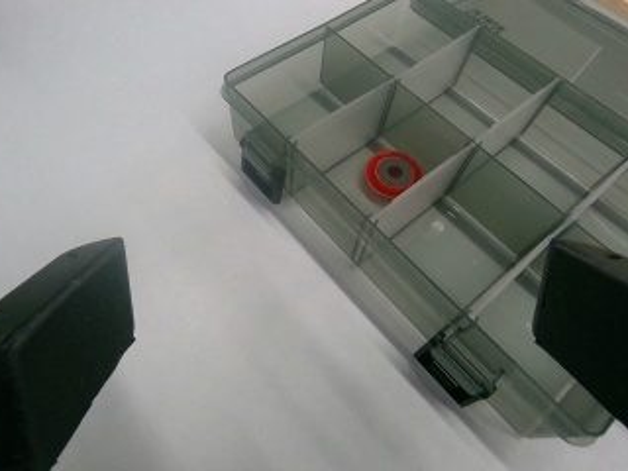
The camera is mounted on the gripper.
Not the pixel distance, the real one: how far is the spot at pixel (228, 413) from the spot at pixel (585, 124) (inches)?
8in
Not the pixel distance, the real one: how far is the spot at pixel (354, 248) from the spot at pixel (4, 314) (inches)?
6in
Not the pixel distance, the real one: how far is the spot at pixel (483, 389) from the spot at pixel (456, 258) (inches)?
3in
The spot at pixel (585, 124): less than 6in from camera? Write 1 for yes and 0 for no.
0
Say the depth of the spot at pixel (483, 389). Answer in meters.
0.15m
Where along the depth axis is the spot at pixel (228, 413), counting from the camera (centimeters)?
17cm
